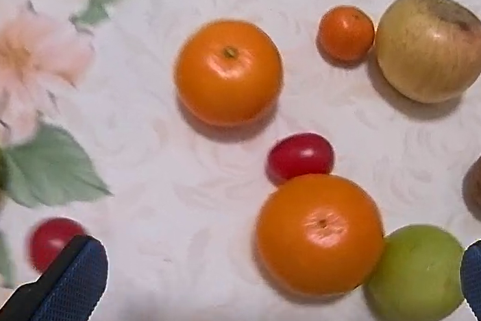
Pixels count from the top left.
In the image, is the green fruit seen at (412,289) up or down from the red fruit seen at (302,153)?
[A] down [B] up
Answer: [A] down
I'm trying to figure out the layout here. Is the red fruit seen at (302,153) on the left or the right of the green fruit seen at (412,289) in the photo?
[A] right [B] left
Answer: [B] left
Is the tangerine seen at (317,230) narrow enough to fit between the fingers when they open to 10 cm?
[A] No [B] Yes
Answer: [B] Yes
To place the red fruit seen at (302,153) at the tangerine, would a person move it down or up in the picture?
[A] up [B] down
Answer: [B] down
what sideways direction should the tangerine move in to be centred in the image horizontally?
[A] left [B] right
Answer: [A] left
